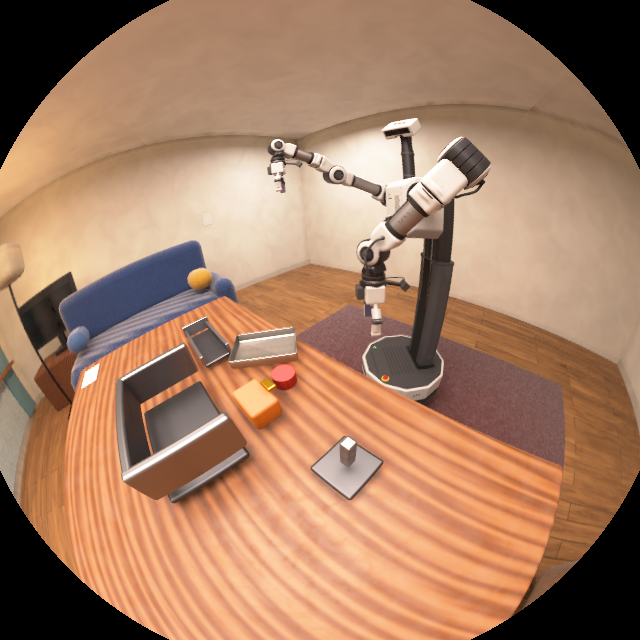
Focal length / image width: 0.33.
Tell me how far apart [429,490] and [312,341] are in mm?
1775

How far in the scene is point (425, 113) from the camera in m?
1.565

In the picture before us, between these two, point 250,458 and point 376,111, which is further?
point 376,111

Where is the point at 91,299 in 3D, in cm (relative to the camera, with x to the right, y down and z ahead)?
(-234.5, -21.0, 126.9)

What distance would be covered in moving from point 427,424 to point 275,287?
3.237 m

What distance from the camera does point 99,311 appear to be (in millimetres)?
1370

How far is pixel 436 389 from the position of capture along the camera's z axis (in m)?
1.223

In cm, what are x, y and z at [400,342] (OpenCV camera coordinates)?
(58.7, 16.4, 147.4)

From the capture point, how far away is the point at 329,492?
27.6 centimetres

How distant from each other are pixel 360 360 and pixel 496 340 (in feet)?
4.976

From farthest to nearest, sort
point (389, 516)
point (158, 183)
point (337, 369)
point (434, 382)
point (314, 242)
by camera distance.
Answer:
point (314, 242) → point (158, 183) → point (434, 382) → point (337, 369) → point (389, 516)

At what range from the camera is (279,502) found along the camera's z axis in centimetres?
26.1

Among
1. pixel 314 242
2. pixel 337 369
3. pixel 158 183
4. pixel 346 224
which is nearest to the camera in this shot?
pixel 337 369

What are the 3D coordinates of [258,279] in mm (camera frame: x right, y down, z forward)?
(-1106, -728, 3679)

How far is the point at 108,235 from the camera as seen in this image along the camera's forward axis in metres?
1.648

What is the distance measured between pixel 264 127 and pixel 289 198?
1.480 m

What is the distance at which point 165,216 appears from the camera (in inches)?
86.03

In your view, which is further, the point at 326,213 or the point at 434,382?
the point at 326,213

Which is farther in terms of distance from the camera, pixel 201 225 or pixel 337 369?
pixel 201 225

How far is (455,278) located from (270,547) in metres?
3.113

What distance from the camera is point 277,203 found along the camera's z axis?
3.421 meters

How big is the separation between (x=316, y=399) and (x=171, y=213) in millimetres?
3215

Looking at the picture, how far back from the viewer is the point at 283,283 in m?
3.499
